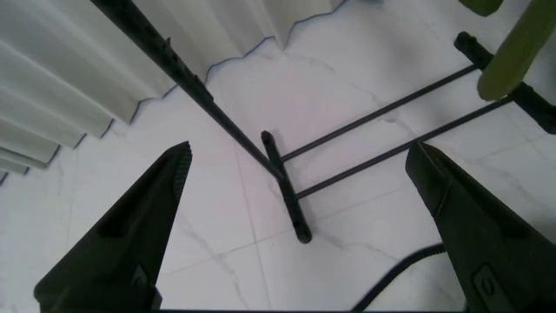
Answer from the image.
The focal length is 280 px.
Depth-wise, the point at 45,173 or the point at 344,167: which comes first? The point at 344,167.
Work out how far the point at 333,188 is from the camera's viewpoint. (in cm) Roughly 86.9cm.
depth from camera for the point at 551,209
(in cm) Roughly 66.4cm.
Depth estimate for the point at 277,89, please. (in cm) Roughly 110.8cm.
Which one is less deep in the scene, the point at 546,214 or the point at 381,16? The point at 546,214.
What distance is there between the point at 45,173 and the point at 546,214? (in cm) Roughly 190.5cm.
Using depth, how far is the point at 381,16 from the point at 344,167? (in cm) Roughly 64.4cm.
